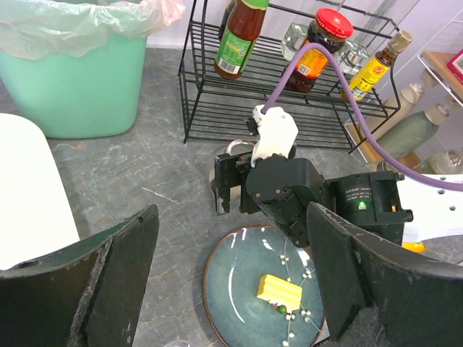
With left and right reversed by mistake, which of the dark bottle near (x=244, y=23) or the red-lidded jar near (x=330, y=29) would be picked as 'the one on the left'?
the red-lidded jar
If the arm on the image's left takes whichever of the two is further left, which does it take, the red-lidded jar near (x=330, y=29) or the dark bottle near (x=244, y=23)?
the dark bottle
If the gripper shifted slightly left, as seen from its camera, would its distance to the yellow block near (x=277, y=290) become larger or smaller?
larger
